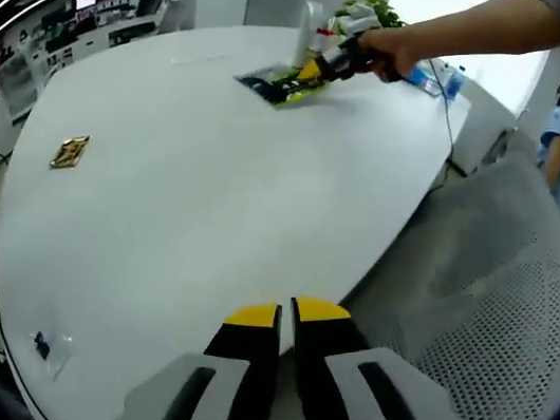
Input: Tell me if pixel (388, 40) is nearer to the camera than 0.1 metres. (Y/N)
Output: N
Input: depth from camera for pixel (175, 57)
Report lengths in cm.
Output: ~45.4 centimetres
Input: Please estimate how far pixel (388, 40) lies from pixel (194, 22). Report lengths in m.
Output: ~2.730 metres
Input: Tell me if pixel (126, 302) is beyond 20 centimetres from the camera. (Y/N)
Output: N
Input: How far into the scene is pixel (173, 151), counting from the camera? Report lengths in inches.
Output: ~9.4 inches
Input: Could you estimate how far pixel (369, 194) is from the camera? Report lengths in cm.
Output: ~24.9 centimetres
